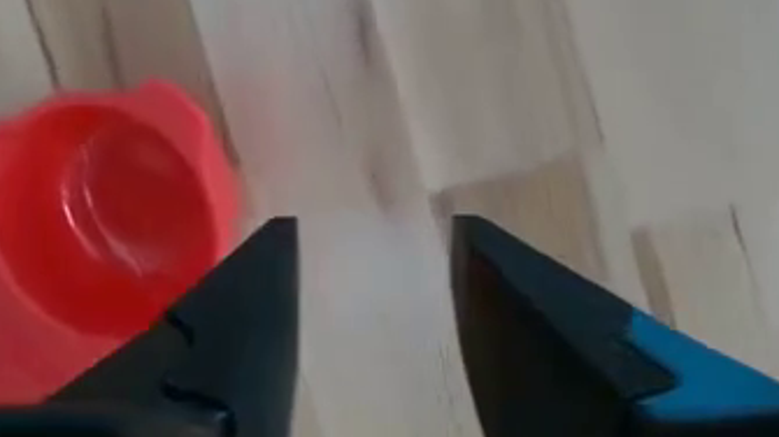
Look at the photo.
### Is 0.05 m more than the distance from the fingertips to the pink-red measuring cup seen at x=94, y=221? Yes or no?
No

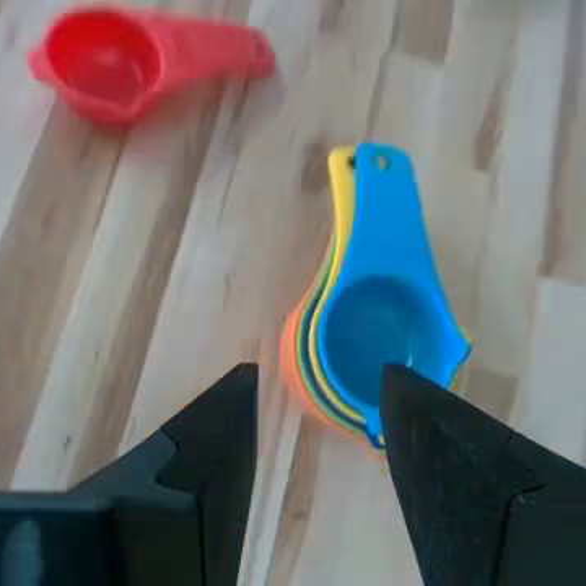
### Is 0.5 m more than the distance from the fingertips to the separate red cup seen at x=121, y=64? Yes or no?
Yes

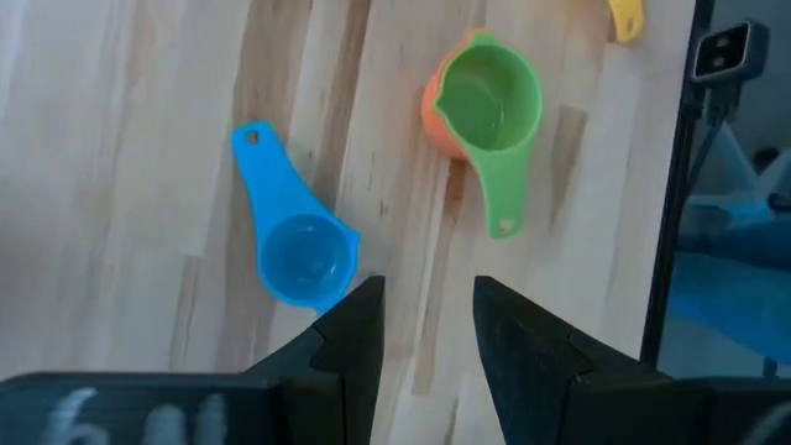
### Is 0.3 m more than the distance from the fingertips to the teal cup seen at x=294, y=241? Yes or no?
Yes

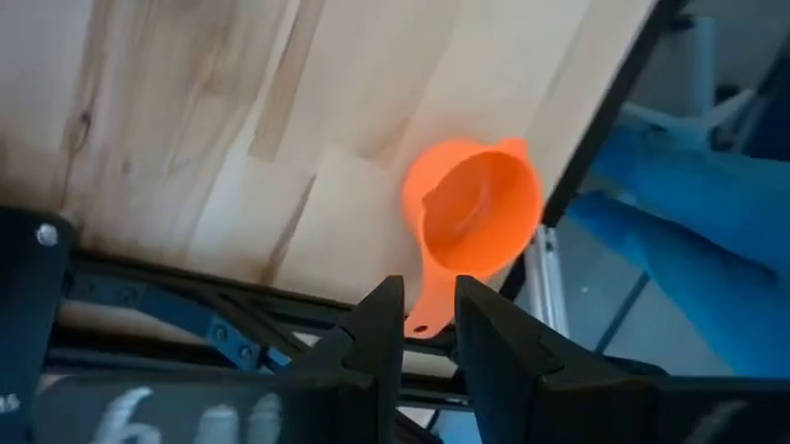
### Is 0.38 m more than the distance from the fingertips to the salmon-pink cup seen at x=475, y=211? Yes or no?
Yes

